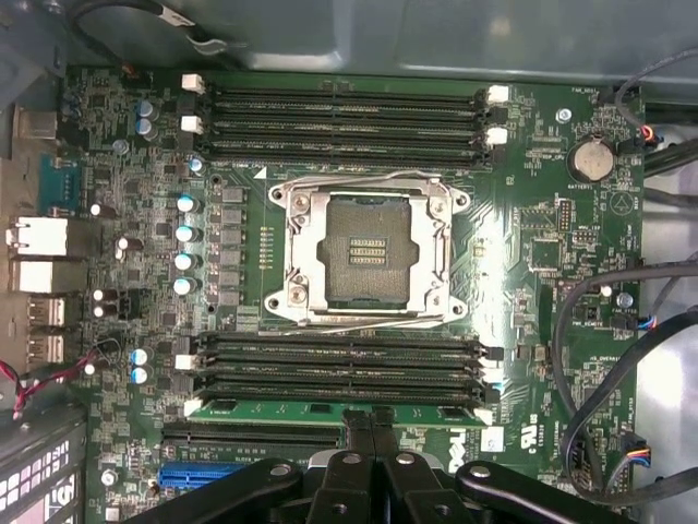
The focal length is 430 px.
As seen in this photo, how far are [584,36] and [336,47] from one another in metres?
0.110

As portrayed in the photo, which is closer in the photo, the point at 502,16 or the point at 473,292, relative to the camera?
the point at 502,16

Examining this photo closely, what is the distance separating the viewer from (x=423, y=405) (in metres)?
0.220

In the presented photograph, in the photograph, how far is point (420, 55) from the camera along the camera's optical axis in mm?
206

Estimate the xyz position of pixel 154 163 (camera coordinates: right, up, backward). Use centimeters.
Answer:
(-10.1, 5.4, -22.3)

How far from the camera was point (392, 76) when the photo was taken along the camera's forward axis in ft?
0.730

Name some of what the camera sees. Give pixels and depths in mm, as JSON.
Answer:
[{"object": "empty CPU socket", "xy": [366, 249], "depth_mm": 220}, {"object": "ram", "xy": [274, 411], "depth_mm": 204}]

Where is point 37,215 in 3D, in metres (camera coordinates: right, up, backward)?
(-0.152, 0.025, -0.208)

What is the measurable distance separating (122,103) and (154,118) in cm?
2.0

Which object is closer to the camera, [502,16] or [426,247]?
[502,16]

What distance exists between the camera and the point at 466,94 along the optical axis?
22.1cm

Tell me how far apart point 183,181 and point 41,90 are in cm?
7.9

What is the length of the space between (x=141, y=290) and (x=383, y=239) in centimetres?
12.8

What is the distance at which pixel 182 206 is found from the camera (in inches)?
8.52

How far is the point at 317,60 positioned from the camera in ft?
0.711

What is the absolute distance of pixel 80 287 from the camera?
0.709 ft

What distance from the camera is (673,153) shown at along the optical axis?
228mm
